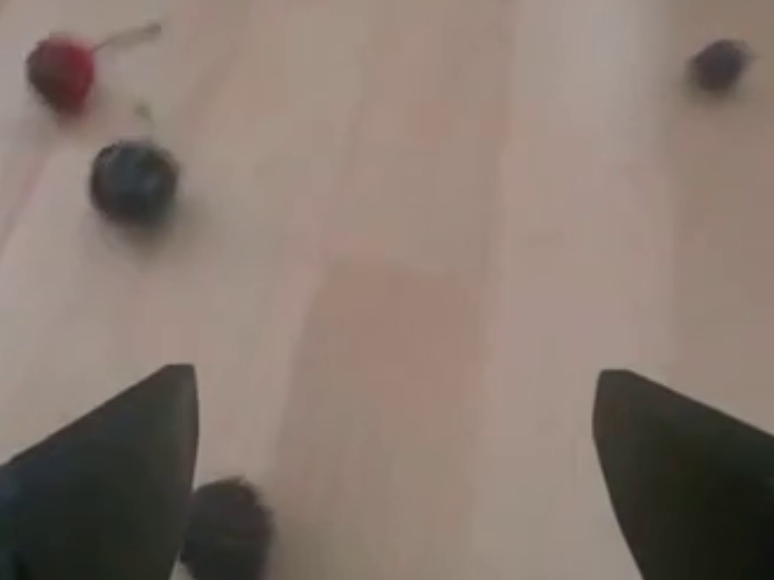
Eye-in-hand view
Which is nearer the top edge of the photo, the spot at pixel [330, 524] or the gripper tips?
The gripper tips
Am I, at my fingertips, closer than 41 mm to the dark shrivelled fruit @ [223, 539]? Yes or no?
No
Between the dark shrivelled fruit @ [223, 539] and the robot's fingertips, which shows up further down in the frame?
The dark shrivelled fruit @ [223, 539]
